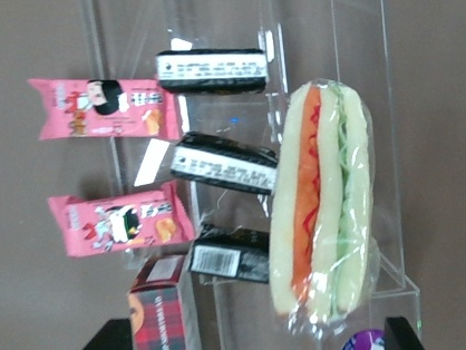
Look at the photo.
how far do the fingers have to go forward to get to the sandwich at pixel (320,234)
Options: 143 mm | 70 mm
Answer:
70 mm
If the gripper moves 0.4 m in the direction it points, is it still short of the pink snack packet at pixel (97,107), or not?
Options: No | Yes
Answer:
No
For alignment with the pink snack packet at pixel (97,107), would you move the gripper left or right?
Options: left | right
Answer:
left
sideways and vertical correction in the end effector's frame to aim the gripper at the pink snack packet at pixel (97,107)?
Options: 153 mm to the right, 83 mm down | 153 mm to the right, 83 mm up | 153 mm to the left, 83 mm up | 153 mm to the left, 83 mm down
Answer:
153 mm to the left, 83 mm up
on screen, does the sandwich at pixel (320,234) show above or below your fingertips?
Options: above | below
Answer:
above
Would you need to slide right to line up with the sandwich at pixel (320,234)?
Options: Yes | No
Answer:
Yes
